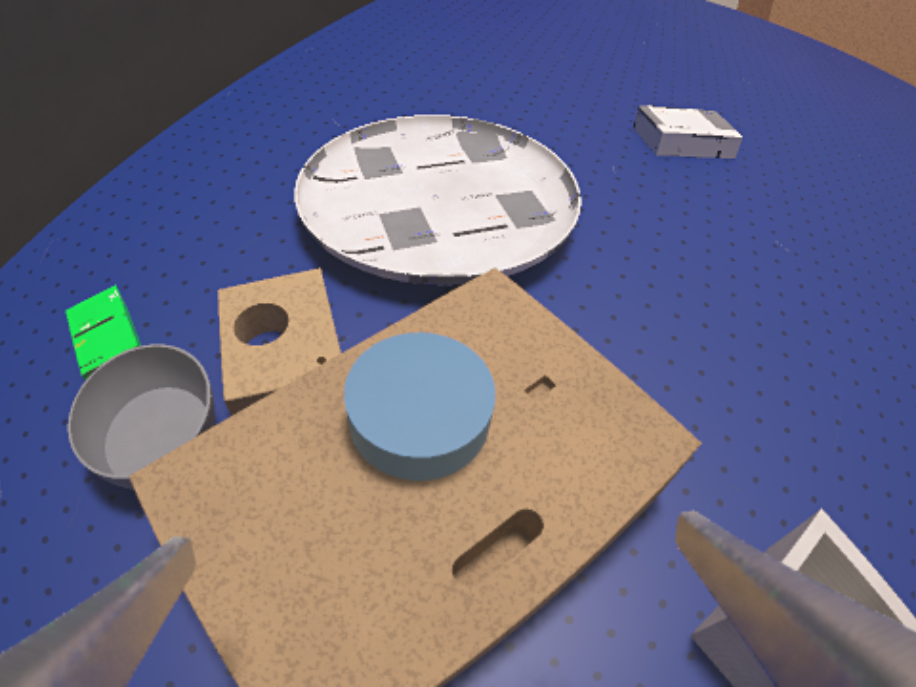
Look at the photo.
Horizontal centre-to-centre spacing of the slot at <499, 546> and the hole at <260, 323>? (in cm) About 16 centimeters.
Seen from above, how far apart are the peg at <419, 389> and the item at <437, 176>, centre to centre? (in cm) About 19 centimeters.
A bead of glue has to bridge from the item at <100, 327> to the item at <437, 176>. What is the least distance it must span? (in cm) About 11 centimeters.
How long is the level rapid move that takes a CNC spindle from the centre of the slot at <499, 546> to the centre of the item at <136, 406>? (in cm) About 16 centimeters.
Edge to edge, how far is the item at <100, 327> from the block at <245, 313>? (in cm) About 5 centimeters.
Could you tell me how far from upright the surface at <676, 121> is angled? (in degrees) About 90 deg.
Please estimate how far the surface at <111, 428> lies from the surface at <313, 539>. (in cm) About 14 centimeters.
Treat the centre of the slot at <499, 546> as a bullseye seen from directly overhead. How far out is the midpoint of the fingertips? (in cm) About 3 centimeters.
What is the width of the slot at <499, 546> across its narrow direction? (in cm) About 1 centimeter.
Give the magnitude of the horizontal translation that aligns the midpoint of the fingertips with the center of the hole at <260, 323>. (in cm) About 16 centimeters.
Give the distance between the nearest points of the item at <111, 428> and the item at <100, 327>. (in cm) About 1 centimeter.
